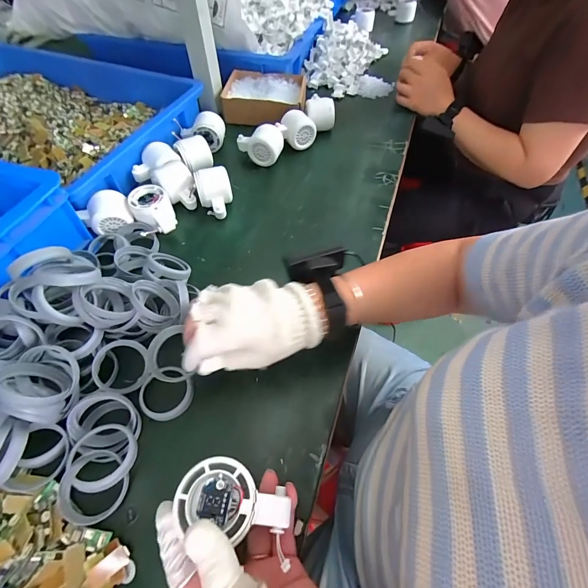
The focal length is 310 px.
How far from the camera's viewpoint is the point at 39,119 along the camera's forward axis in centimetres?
61.0

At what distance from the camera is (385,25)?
1.13 m

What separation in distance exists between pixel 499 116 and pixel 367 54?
44.0cm

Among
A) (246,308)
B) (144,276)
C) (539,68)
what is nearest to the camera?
(246,308)

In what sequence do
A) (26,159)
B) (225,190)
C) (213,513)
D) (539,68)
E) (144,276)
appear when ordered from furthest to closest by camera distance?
(539,68) → (26,159) → (225,190) → (144,276) → (213,513)

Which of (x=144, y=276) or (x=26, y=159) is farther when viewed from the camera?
(x=26, y=159)

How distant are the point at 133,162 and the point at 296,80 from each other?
426 millimetres

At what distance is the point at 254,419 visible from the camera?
34.7 cm

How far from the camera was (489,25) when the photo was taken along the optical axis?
119.2 centimetres

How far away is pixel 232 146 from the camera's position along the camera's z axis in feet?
2.10

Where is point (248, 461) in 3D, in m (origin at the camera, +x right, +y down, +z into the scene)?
(-0.047, 0.172, 0.323)

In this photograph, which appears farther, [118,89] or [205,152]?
[118,89]

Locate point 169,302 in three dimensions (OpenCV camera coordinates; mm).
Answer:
(-161, 12, 404)

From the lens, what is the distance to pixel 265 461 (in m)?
0.32

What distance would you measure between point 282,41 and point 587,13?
0.59 meters

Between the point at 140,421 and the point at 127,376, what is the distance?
0.07 m

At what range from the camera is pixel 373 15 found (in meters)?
1.09

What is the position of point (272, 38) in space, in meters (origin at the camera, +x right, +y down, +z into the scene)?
(-0.052, -0.613, 0.751)

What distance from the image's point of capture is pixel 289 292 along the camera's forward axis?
324mm

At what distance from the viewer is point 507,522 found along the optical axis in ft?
0.63

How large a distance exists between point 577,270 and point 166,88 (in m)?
0.78

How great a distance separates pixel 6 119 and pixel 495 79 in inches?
40.33

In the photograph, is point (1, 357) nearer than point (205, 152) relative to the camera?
Yes
